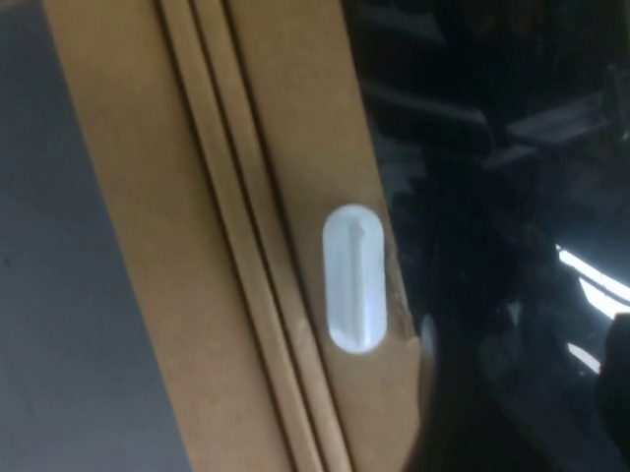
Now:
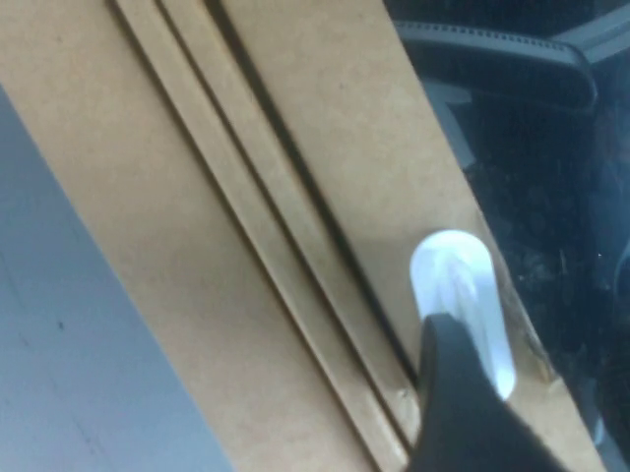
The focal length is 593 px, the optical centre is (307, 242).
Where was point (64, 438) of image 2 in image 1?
out of view
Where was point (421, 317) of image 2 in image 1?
[325, 271]
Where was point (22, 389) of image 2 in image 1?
out of view
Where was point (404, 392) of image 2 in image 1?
[302, 325]
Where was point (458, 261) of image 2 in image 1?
[362, 232]
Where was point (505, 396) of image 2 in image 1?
[375, 340]
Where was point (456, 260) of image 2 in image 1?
[361, 231]
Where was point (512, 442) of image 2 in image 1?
on the gripper
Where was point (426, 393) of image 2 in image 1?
on the gripper
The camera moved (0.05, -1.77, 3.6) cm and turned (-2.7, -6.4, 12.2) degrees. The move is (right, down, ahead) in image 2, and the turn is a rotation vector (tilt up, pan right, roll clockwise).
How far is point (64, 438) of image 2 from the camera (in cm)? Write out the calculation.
Same point in image 1: out of view, so can't triangulate
Depth by eye: about 25.4 cm
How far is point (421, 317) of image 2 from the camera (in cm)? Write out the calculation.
Same point in image 1: (325, 271)
Lens distortion: small
Without the rotation = (325, 271) rotated by (2.7, 6.4, -12.2) degrees = (394, 232)
Disparity in y = 232 - 317 = -85 px
Pixels from centre = 232 - 242 = -10 px
Depth = (focal length * move down - pixels from centre * move ahead) / disparity = (593 * (-1.77) - (-10) * 3.6) / (-85) = (-1049.61 - (-36)) / (-85) = -1013.61 / (-85) = 11.9 cm
